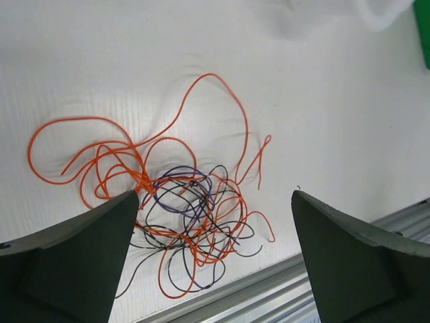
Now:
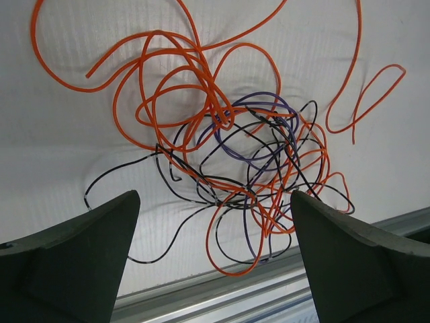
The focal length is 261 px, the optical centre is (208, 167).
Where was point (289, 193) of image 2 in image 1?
[221, 232]
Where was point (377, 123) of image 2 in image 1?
[280, 171]
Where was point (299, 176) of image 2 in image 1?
[227, 218]
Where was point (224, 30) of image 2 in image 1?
[149, 133]
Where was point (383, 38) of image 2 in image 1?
[264, 116]
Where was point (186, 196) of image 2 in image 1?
[138, 244]
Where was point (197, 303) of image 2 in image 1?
out of view
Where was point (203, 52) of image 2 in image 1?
[136, 148]
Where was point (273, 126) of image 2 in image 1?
[194, 186]
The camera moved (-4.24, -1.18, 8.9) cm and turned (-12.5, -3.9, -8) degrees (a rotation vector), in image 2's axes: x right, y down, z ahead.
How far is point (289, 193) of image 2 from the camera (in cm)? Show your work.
Same point in image 1: (221, 232)
Lens distortion: small
With the camera's turn undone = (221, 232) rotated by (12.5, 3.9, 8) degrees = (233, 176)
Disparity in x = 233 − 289 = -56 px
Pixels from centre = 233 − 208 = 25 px
Depth = (focal length × move right − pixels from centre × move ahead) ÷ disparity = (261 × (-4.24) − 25 × 8.9) ÷ (-56) = (-1106.64 − 222.5) ÷ (-56) = -1329.14 ÷ (-56) = 23.7 cm
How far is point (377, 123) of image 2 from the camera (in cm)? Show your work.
Same point in image 1: (280, 171)
Lens distortion: too large to triangulate
Depth by eye ≈ 25.0 cm
